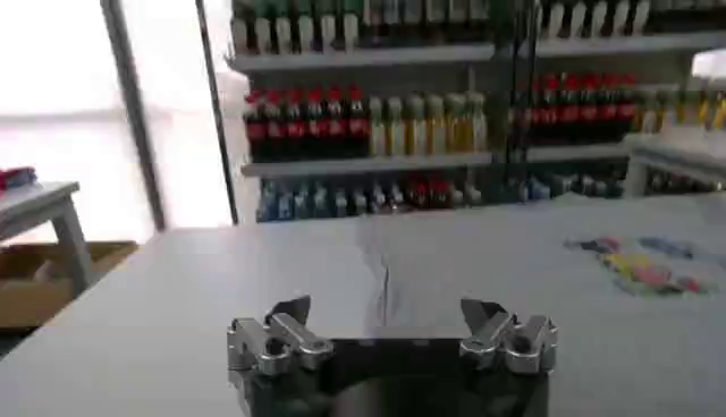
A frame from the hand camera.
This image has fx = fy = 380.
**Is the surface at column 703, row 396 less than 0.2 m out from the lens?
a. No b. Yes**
a

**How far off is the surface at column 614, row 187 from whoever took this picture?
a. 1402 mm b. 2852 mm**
a

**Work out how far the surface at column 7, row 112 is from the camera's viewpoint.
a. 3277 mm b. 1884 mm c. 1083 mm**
b

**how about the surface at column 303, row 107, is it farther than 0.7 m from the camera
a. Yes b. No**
a

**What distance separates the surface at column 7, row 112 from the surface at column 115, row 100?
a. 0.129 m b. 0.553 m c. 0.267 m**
b

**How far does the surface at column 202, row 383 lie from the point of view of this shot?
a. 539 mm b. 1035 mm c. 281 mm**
c

